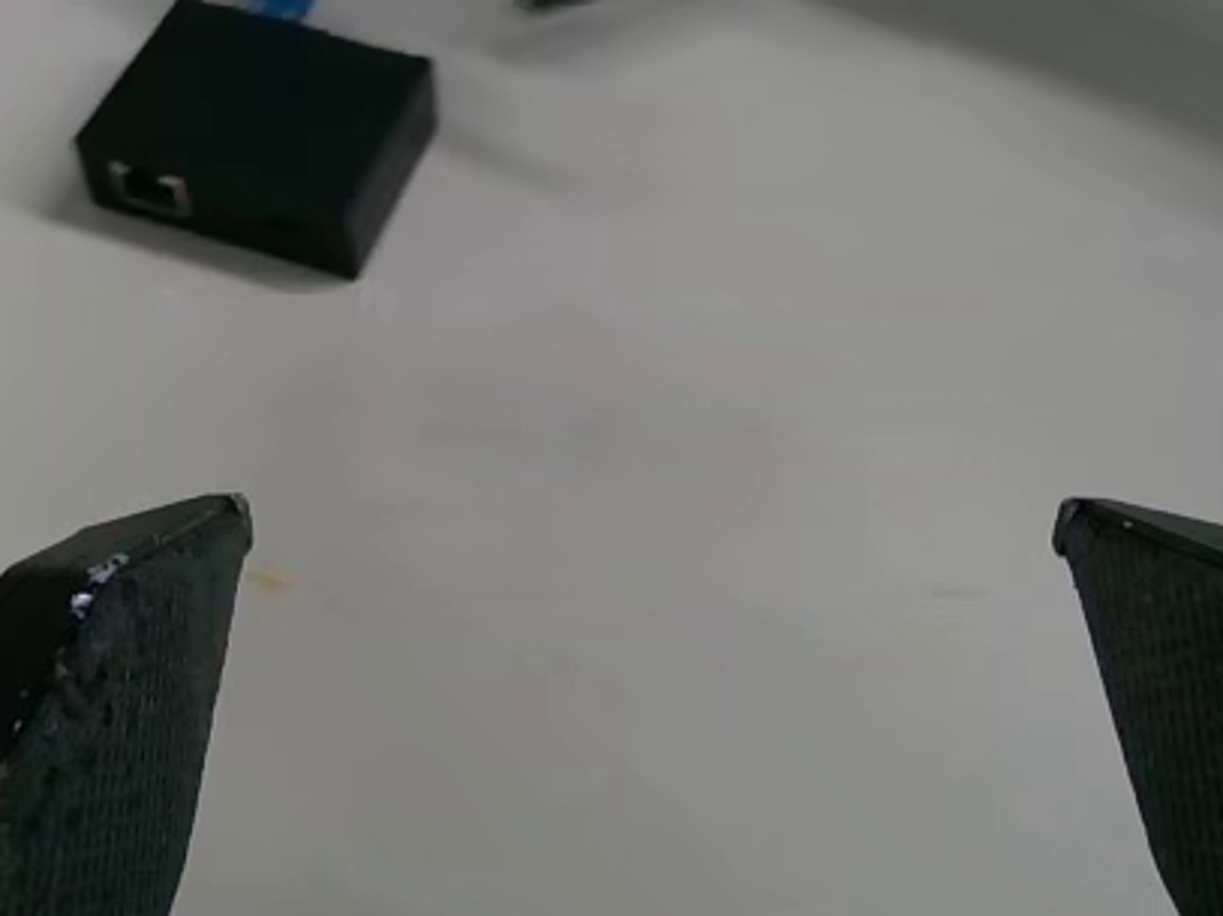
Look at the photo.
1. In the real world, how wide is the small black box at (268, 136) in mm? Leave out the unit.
58
